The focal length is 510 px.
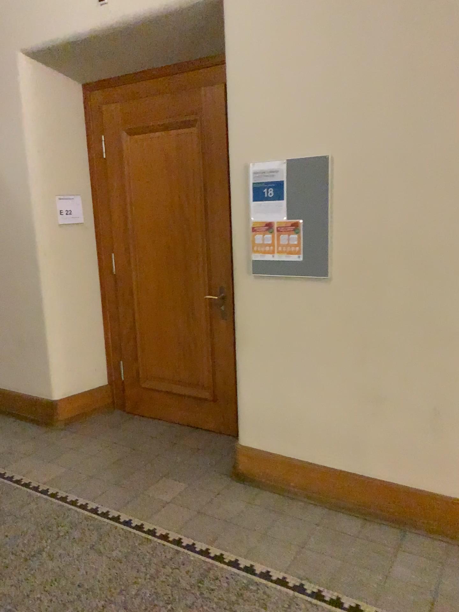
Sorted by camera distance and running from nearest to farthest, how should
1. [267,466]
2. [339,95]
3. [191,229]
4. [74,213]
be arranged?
[339,95] → [267,466] → [191,229] → [74,213]

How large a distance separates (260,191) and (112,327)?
76.1 inches

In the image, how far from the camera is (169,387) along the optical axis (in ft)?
12.6

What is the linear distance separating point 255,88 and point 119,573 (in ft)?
7.84

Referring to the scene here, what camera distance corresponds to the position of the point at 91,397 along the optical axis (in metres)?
4.06

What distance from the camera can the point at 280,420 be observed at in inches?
112

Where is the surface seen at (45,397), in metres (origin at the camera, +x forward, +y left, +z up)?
(3.87, 1.40, -0.74)

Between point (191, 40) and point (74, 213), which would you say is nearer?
point (191, 40)

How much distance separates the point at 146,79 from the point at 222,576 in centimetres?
305

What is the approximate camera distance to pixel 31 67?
3.46 metres

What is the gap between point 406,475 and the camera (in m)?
2.51

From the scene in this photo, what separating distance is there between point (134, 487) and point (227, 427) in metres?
0.88

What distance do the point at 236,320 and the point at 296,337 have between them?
0.37 metres

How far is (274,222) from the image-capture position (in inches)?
103

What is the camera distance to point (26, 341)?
155 inches

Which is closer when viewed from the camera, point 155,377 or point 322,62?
point 322,62

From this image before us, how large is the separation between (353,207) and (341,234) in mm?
138

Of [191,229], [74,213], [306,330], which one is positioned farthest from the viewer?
[74,213]

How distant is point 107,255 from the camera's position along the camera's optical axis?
12.9 ft

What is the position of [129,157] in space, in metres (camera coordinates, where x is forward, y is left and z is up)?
(3.66, 0.72, 1.02)

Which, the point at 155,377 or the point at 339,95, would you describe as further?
the point at 155,377

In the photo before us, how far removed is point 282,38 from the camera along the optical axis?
245cm

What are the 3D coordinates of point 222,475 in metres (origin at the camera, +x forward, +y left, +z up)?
(3.07, 0.04, -1.07)
